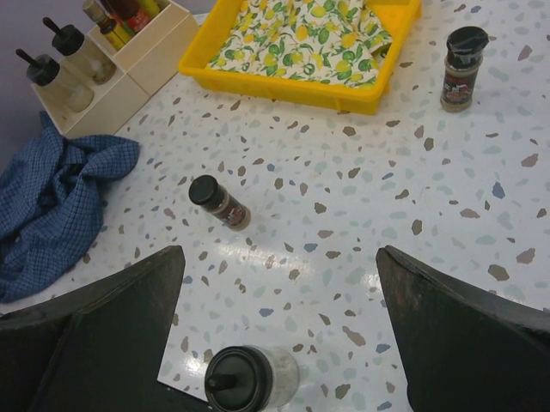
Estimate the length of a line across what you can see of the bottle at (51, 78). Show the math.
Physical size: about 6.0 cm
Edges: (43, 89), (61, 67)
Apparent size = sqrt((61 - 43)^2 + (89 - 67)^2) = 28 px
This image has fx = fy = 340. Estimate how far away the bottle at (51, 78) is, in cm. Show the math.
Distance from the camera = focal length * physical size / apparent size = 340 * 6.0 / 28 = 72.9 cm
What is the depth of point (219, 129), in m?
0.59
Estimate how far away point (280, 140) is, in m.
0.54
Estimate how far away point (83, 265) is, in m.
0.58
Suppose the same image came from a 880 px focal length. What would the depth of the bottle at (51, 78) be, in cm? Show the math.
Distance from the camera = focal length * physical size / apparent size = 880 * 6.0 / 28 = 188.6 cm
